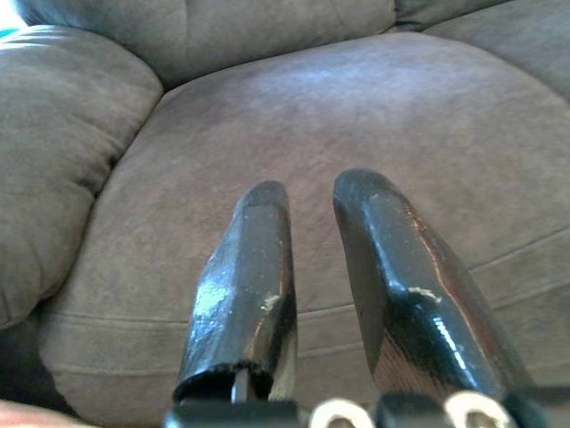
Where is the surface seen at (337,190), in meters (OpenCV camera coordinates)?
(0.012, -0.006, 0.088)

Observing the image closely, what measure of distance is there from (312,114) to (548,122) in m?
0.210

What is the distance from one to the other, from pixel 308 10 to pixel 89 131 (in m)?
0.422

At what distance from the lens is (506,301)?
29.0 cm

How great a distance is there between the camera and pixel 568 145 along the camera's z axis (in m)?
0.305

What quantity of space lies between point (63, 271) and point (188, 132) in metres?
0.190

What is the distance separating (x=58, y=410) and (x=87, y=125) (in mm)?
269

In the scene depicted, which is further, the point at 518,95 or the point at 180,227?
the point at 518,95

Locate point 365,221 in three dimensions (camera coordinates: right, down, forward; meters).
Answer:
(0.015, 0.001, 0.071)

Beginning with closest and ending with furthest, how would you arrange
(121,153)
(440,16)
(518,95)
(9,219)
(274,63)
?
(9,219), (518,95), (121,153), (274,63), (440,16)

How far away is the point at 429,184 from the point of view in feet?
0.957

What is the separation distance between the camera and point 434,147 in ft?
1.019

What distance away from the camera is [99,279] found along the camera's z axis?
0.946 feet

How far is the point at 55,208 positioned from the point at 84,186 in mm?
49

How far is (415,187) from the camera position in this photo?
0.956ft

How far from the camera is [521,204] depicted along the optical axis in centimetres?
28.3

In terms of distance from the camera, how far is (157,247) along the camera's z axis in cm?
29.5

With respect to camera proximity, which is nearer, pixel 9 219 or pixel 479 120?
pixel 9 219

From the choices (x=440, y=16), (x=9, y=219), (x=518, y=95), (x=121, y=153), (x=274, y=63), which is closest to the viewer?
(x=9, y=219)

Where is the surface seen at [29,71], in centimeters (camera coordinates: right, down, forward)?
(-28.1, -15.8, 39.9)

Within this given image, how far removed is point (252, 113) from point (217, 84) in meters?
0.165

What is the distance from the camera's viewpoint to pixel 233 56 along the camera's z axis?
0.623 meters

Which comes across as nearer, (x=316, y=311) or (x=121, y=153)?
(x=316, y=311)
